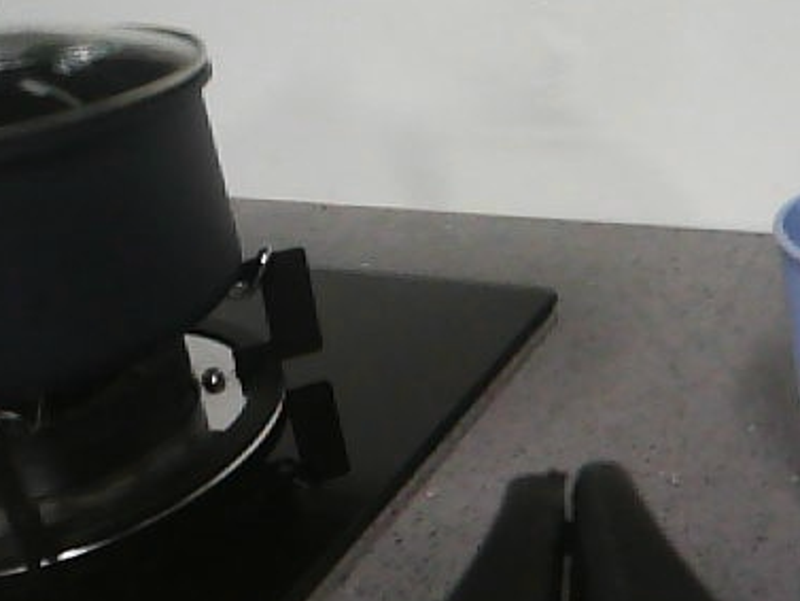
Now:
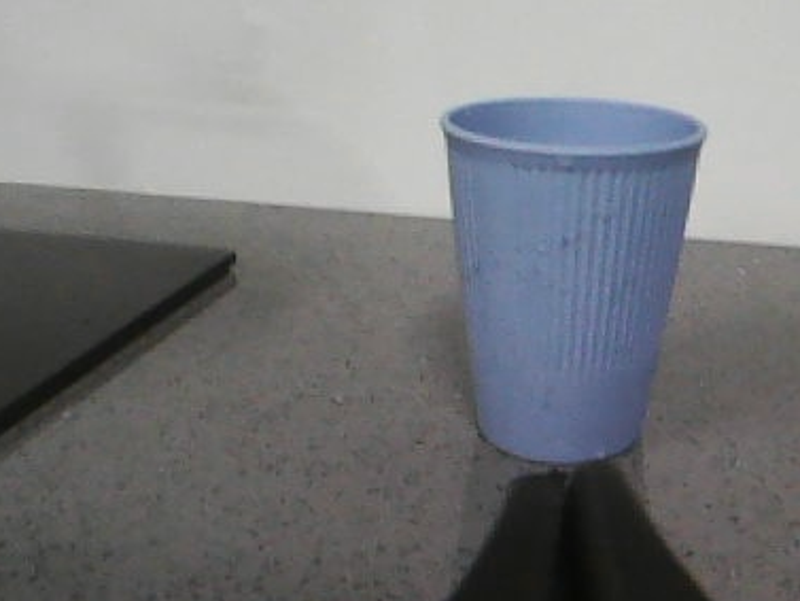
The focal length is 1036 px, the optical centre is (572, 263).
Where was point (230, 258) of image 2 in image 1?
[552, 299]
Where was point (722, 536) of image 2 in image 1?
out of view
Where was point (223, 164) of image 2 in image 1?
[534, 185]
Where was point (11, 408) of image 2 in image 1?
[383, 490]
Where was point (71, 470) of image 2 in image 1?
[440, 562]
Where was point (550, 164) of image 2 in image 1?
out of view
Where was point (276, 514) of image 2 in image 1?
out of view
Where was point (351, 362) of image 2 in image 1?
[679, 428]
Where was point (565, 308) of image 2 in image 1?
out of view
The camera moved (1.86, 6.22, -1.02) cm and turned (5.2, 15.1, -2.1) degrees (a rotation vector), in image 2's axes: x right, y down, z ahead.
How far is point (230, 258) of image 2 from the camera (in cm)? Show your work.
In image 1: (552, 299)
Lens distortion: small
With the camera's turn undone = (552, 299) rotated by (-5.2, -15.1, 2.1) degrees = (266, 392)
Parallax in y = 392 − 258 = 134 px
Pixels from centre = 392 − 263 = 129 px
Depth = (focal length × move down − pixels from centre × move ahead) / parallax = (1036 × 6.22 − 129 × (-1.02)) / 134 = (6443.92 − (-131.58)) / 134 = 6575.5 / 134 = 49.1 cm
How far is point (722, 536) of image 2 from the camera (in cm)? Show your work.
In image 1: out of view, so can't triangulate
Depth by eye ≈ 29.9 cm
